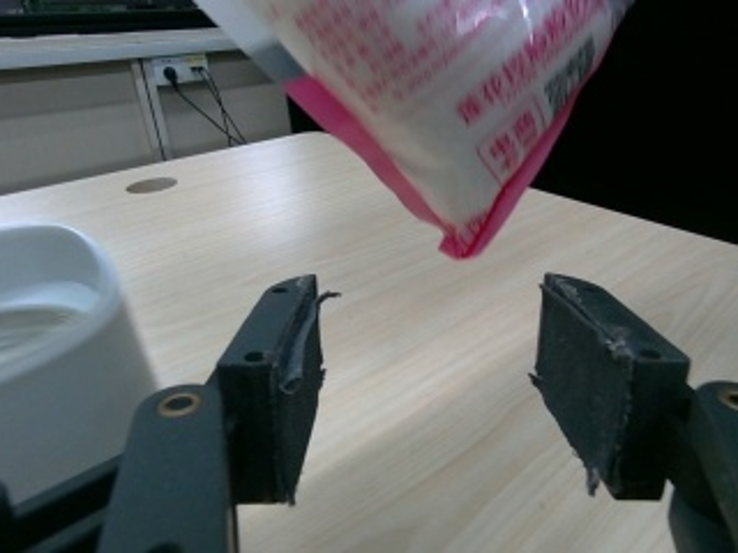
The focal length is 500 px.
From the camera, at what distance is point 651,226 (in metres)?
0.36

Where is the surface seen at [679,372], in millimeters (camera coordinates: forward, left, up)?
(67, -43, -13)

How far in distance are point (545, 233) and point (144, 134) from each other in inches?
57.83

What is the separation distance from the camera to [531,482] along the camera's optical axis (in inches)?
7.03

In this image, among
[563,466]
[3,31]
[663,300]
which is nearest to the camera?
[563,466]

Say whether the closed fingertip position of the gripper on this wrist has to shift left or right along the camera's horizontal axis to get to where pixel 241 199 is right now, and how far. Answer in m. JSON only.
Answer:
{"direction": "left", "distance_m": 0.136}

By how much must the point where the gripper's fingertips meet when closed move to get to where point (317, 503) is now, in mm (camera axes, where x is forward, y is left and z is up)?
(67, 33, -74)

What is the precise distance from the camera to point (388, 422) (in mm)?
211

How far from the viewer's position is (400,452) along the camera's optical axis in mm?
196

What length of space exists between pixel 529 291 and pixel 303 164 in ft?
1.14

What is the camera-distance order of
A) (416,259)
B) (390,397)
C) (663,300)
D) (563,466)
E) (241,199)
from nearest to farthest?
(563,466) < (390,397) < (663,300) < (416,259) < (241,199)

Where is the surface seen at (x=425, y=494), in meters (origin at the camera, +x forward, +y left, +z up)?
(0.178, -0.020, -0.078)

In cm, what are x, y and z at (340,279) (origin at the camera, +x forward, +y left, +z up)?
(32.7, 1.8, -0.2)

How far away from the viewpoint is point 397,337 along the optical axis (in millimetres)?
265

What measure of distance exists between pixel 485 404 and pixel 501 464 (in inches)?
1.30

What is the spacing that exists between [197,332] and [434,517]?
0.17 m

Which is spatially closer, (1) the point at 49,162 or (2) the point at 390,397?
(2) the point at 390,397

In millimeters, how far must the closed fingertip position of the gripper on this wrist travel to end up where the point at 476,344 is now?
149

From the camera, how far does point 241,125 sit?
67.30 inches

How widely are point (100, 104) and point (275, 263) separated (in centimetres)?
137.6

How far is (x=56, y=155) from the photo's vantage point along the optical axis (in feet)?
4.68

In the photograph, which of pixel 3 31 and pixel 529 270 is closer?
pixel 529 270

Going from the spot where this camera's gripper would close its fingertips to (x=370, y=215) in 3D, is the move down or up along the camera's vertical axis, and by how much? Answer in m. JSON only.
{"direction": "up", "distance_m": 0.058}

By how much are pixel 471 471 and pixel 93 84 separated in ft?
5.21

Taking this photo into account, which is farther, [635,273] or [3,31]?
[3,31]

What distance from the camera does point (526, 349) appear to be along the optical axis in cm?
24.6

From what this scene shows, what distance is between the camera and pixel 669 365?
6.7cm
